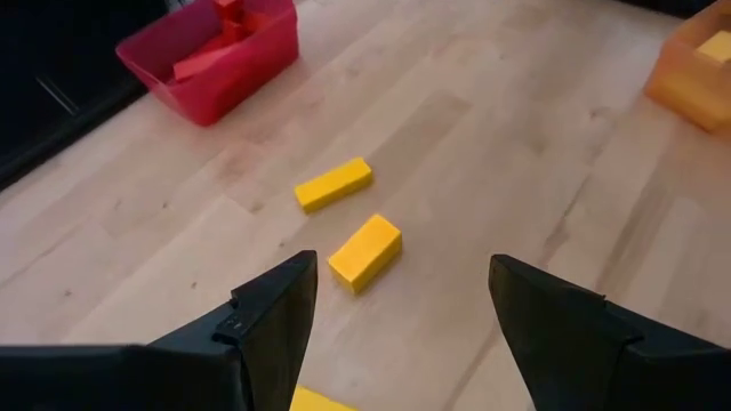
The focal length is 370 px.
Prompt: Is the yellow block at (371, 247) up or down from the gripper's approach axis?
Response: down

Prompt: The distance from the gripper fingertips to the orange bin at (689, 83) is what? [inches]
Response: 16.5in

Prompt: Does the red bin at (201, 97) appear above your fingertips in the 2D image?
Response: yes

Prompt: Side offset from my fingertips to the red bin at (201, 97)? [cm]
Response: left by 19.3cm

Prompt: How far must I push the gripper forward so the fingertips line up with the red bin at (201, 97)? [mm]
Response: 321mm

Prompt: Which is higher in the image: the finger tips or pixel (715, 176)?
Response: pixel (715, 176)

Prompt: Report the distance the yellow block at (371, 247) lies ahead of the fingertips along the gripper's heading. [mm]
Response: 177mm

